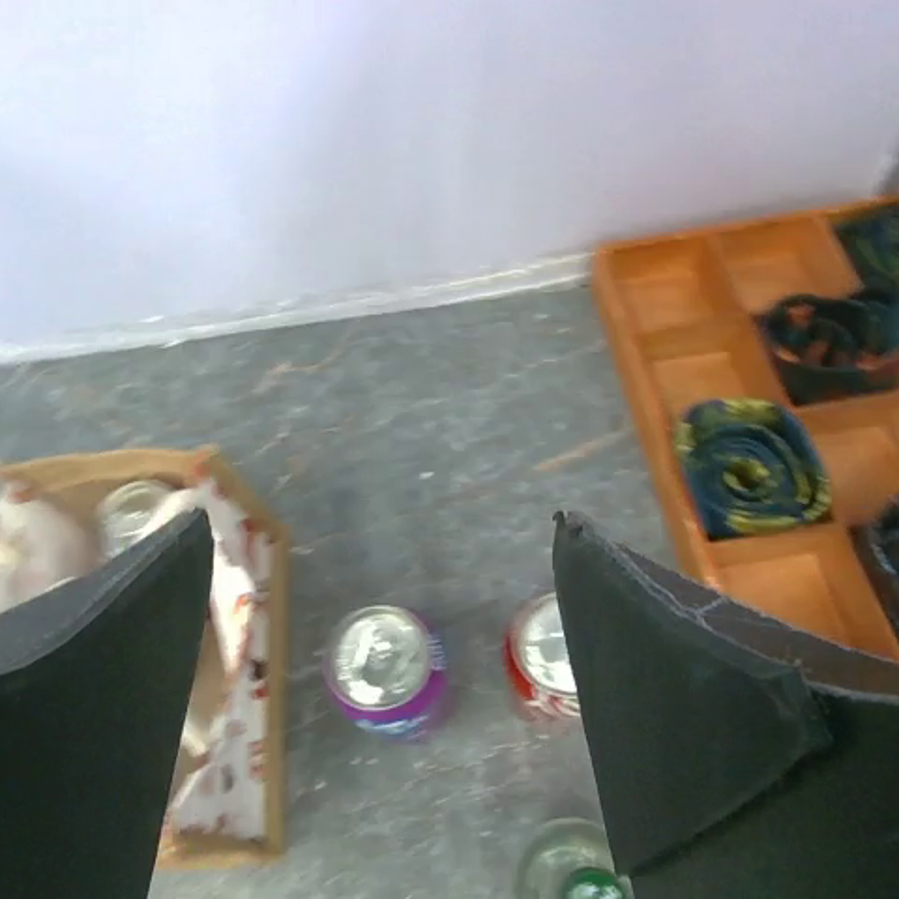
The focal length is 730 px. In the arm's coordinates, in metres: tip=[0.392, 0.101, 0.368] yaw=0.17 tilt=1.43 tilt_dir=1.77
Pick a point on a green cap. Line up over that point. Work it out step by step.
Green cap: at (577, 868)
Where the gripper would land: (468, 768)
Gap right in the image ≈ 0.061 m
Gap up in the image ≈ -0.055 m
Image right, in the arm's axes = (cos(yaw), sin(yaw)) = (cos(0.17), sin(0.17)) = (0.986, 0.169)
Image up, in the arm's axes = (-sin(yaw), cos(yaw)) = (-0.169, 0.986)
Move = gap right × image right + gap up × image up = 0.061 × (0.986, 0.169) + (-0.055) × (-0.169, 0.986) = (0.069, -0.044) m
Target = tip + move = (0.392, 0.101) + (0.069, -0.044) = (0.461, 0.057) m
Length of the move = √(0.069² + (-0.044)²) = 0.082 m
Lined up to begin with (within 0.02 m)? 0.082 ≥ 0.02, so no
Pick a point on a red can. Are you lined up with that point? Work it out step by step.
Red can: at (544, 656)
Where the gripper would land: (468, 768)
Gap right in the image ≈ 0.046 m
Gap up in the image ≈ 0.038 m
Image right, in the arm's axes = (cos(yaw), sin(yaw)) = (cos(0.17), sin(0.17)) = (0.986, 0.169)
Image up, in the arm's axes = (-sin(yaw), cos(yaw)) = (-0.169, 0.986)
Move = gap right × image right + gap up × image up = 0.046 × (0.986, 0.169) + 0.038 × (-0.169, 0.986) = (0.039, 0.045) m
Target = tip + move = (0.392, 0.101) + (0.039, 0.045) = (0.431, 0.146) m
Length of the move = √(0.039² + 0.045²) = 0.060 m
Lined up (within 0.02 m)? 0.060 ≥ 0.02, so no
